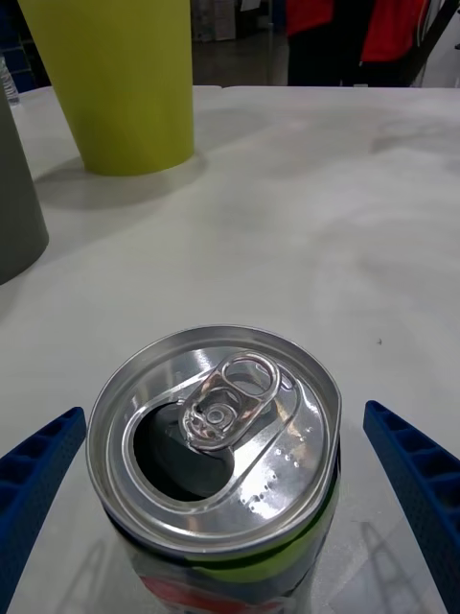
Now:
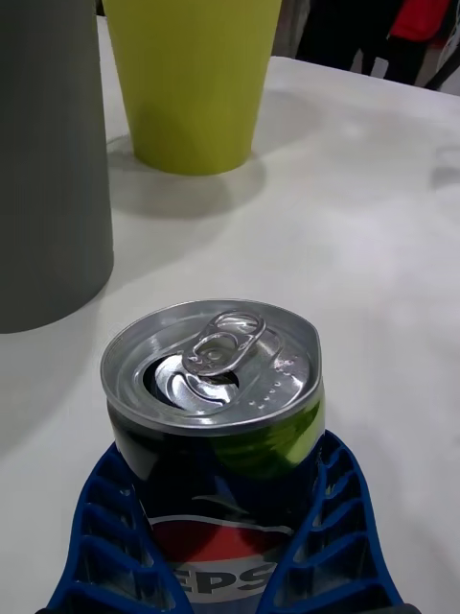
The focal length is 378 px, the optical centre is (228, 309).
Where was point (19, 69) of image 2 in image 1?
out of view
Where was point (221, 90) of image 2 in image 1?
[144, 87]
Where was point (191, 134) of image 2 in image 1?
[125, 134]
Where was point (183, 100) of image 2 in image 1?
[110, 101]
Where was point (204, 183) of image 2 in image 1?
[146, 179]
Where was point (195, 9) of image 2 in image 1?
[101, 12]
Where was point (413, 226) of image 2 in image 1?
[349, 184]
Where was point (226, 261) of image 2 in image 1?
[156, 231]
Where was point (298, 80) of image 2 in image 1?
[248, 99]
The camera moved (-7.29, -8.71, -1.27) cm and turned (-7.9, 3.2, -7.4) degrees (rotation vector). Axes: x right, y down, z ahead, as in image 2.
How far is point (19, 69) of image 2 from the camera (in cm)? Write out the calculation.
Match in image 1: out of view, so can't triangulate
Estimated depth ≈ 18.1 cm
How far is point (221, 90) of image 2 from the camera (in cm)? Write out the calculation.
Match in image 1: (144, 87)
Lens distortion: small
Without the rotation = (144, 87) rotated by (7.9, -3.2, 7.4) degrees = (148, -5)
Parallax in y = -5 − 90 = -95 px
Pixels from centre = -5 − 309 = -314 px
Depth = (focal length × move down − pixels from centre × move ahead) / parallax = (378 × (-8.71) − (-314) × (-1.27)) / (-95) = (-3292.38 − 398.78) / (-95) = -3691.16 / (-95) = 38.9 cm
